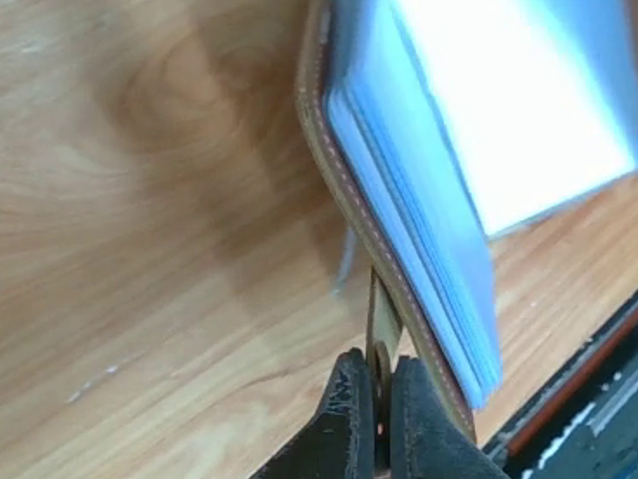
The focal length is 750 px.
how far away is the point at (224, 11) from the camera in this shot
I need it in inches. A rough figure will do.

7 inches

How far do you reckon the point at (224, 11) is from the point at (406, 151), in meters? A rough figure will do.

0.06 meters

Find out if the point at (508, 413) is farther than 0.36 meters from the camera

no

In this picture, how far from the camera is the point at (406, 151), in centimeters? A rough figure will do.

15 centimeters

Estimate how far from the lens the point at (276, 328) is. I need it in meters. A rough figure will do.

0.20 meters

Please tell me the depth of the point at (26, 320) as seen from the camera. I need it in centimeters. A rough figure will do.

16 centimeters

